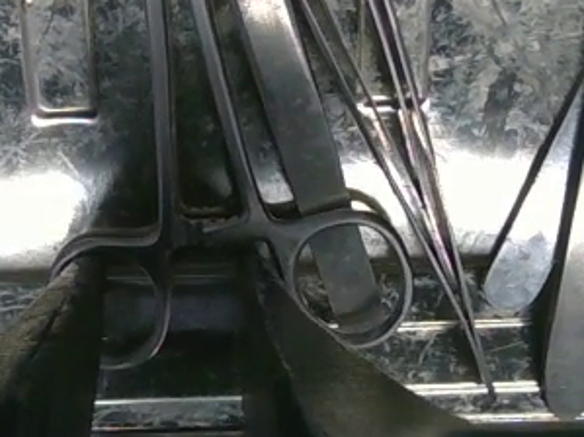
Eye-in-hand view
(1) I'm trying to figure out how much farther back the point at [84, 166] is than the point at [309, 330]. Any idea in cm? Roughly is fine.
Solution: 4 centimeters
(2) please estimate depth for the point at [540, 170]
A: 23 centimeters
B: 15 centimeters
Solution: B
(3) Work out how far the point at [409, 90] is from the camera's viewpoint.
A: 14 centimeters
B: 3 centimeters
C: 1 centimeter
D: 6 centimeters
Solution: A
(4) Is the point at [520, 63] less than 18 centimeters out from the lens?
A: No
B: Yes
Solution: B
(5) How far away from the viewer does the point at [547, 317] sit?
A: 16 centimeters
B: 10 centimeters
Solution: A
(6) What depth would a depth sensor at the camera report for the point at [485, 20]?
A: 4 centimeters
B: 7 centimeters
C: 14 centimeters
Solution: C
